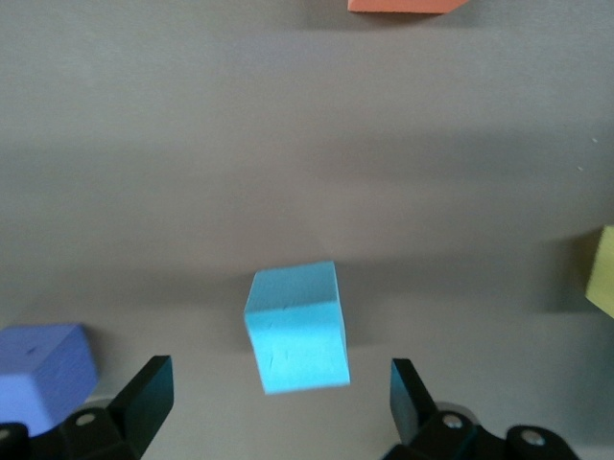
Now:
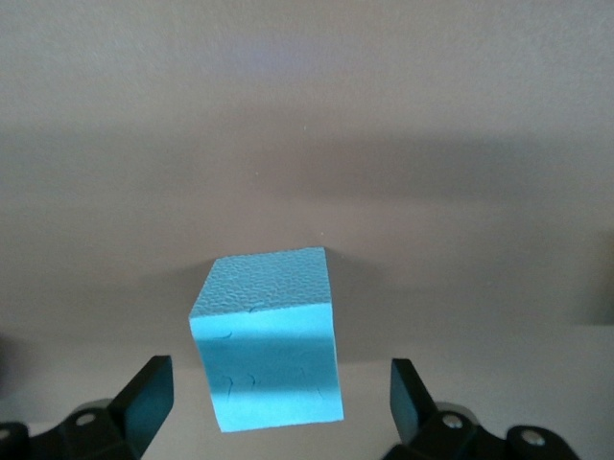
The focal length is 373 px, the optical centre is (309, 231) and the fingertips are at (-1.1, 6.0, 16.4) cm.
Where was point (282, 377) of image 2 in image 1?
[306, 353]
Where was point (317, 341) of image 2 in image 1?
[328, 329]
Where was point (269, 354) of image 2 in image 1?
[297, 338]
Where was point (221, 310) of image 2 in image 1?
[264, 308]
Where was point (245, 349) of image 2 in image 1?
[281, 335]
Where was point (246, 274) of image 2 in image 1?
[279, 282]
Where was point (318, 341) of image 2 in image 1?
[329, 329]
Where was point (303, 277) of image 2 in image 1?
[318, 284]
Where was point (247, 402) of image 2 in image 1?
[283, 371]
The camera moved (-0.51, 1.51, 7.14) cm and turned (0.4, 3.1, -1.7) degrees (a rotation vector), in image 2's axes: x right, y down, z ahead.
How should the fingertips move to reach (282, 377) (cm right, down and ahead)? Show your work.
In image 1: (306, 353)
Lens distortion: small
With the camera's turn undone = (306, 353) rotated by (-0.4, -3.1, 1.7) degrees = (282, 356)
Parallax in y = 356 - 377 = -21 px
Pixels from centre = 356 - 231 = 125 px
Depth = (focal length * move down - pixels from centre * move ahead) / parallax = (373 * 1.51 - 125 * 7.14) / (-21) = (563.23 - 892.5) / (-21) = -329.27 / (-21) = 15.7 cm
Right of the camera = (x - centre x) * depth / focal length = (282 - 309) * 15.7 / 373 = -1.1 cm
Down from the camera = (y - centre y) * depth / focal length = (377 - 231) * 15.7 / 373 = 6.1 cm
Offset = (right, down, depth) - fingertips = (-1.1, 6.1, 15.7) - (-1.1, 6.0, 16.4) = (0.0, 0.1, -0.7) cm
If I closed now, would that point be between the fingertips? yes
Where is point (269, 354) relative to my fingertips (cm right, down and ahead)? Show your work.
In image 1: (297, 338)
Lens distortion: small
With the camera's turn undone = (297, 338) rotated by (-0.4, -3.1, 1.7) degrees = (273, 340)
Parallax in y = 340 - 354 = -14 px
Pixels from centre = 340 - 231 = 109 px
Depth = (focal length * move down - pixels from centre * move ahead) / parallax = (373 * 1.51 - 109 * 7.14) / (-14) = (563.23 - 778.26) / (-14) = -215.03 / (-14) = 15.4 cm
Right of the camera = (x - centre x) * depth / focal length = (269 - 309) * 15.4 / 373 = -1.7 cm
Down from the camera = (y - centre y) * depth / focal length = (354 - 231) * 15.4 / 373 = 5.1 cm
Offset = (right, down, depth) - fingertips = (-1.7, 5.1, 15.4) - (-1.1, 6.0, 16.4) = (-0.6, -0.9, -1.0) cm
If I closed now, would that point be between the fingertips? yes
